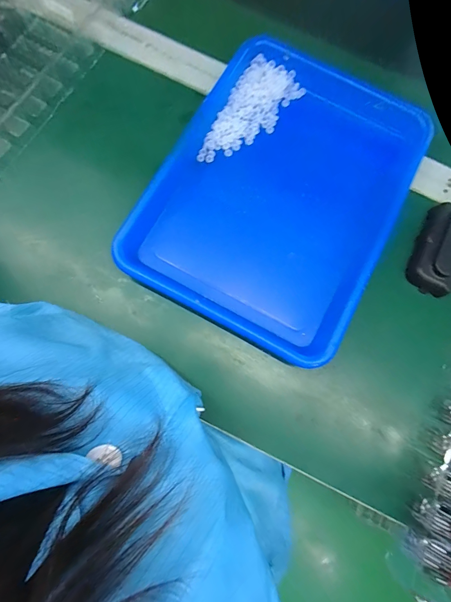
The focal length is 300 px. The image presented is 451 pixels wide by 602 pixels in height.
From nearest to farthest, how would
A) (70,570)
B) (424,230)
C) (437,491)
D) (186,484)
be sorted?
(70,570), (186,484), (437,491), (424,230)

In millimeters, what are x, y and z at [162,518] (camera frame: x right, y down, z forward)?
(-33, 115, 160)

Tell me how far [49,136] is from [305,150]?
1.015ft

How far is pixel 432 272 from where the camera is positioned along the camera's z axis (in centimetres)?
32.6

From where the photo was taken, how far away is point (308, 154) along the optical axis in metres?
0.367

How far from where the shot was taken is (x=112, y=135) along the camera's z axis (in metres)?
0.378

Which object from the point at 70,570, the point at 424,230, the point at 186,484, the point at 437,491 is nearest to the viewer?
the point at 70,570

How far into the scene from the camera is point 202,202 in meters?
0.351

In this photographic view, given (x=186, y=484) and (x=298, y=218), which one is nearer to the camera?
(x=186, y=484)

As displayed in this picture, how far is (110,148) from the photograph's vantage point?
381 millimetres

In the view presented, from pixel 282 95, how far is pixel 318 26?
401 millimetres

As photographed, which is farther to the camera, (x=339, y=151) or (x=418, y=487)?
(x=339, y=151)

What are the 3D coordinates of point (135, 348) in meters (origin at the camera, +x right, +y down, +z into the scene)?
(-0.083, 0.043, 0.280)

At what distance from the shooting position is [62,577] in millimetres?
132

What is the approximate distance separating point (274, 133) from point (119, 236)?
223mm

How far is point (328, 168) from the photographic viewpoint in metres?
0.363

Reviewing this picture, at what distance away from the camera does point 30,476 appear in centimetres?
14.4

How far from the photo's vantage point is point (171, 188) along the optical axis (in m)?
0.332

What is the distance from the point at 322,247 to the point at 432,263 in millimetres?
115

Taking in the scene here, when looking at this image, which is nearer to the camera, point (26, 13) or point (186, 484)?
point (186, 484)

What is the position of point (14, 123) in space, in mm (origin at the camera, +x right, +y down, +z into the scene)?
(-239, -201, 344)

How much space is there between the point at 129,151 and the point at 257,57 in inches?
7.66

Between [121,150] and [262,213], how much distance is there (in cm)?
19.6
